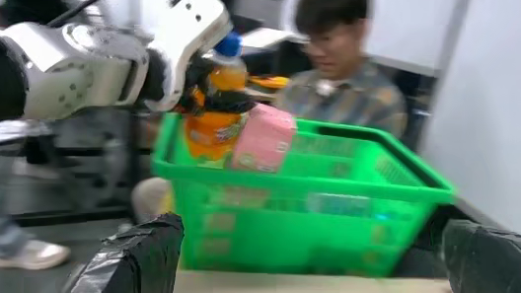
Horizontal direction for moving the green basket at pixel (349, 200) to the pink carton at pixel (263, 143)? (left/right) left
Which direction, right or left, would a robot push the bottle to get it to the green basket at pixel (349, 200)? right
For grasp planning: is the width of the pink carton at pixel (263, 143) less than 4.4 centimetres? no
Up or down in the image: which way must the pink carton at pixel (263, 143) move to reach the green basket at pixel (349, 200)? down
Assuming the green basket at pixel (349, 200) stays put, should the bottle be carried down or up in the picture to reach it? down
